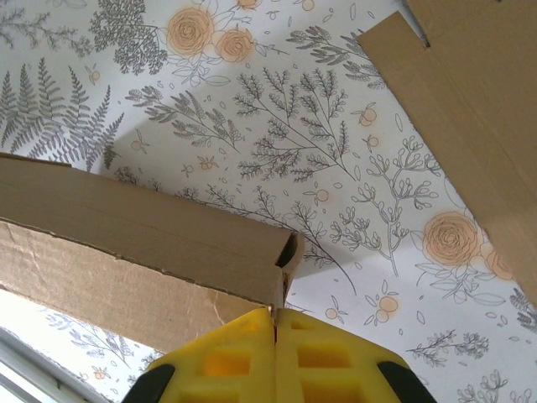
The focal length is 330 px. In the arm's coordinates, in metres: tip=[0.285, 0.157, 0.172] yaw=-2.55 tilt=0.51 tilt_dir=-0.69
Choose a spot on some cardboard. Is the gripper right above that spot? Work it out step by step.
Cardboard: at (152, 266)
Spot straight below the gripper: (304, 256)
Gap right in the picture ≈ -0.040 m
Gap up in the picture ≈ 0.015 m (measured in the arm's xy plane; from this camera angle, the point appears below the landing spot)
Picture right, in the arm's axes = (cos(yaw), sin(yaw)) = (cos(-2.55), sin(-2.55)) = (-0.830, -0.558)
Picture up, in the arm's axes = (-sin(yaw), cos(yaw)) = (0.558, -0.830)
Move = gap right × picture right + gap up × picture up = -0.040 × (-0.830, -0.558) + 0.015 × (0.558, -0.830) = (0.042, 0.010) m
New position = tip + move = (0.285, 0.157) + (0.042, 0.010) = (0.327, 0.167) m
Distance to move = √(0.042² + 0.010²) = 0.043 m
Lined up (within 0.02 m)? 0.043 ≥ 0.02, so no
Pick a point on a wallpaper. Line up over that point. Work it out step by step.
Wallpaper: at (248, 108)
Spot straight below the gripper: (304, 256)
Gap right in the picture ≈ -0.042 m
Gap up in the picture ≈ 0.116 m
Picture right, in the arm's axes = (cos(yaw), sin(yaw)) = (cos(-2.55), sin(-2.55)) = (-0.830, -0.558)
Picture up, in the arm's axes = (-sin(yaw), cos(yaw)) = (0.558, -0.830)
Move = gap right × picture right + gap up × picture up = -0.042 × (-0.830, -0.558) + 0.116 × (0.558, -0.830) = (0.100, -0.073) m
New position = tip + move = (0.285, 0.157) + (0.100, -0.073) = (0.385, 0.084) m
Distance to move = √(0.100² + (-0.073)²) = 0.124 m
Lined up already (within 0.02 m)? 0.124 ≥ 0.02, so no
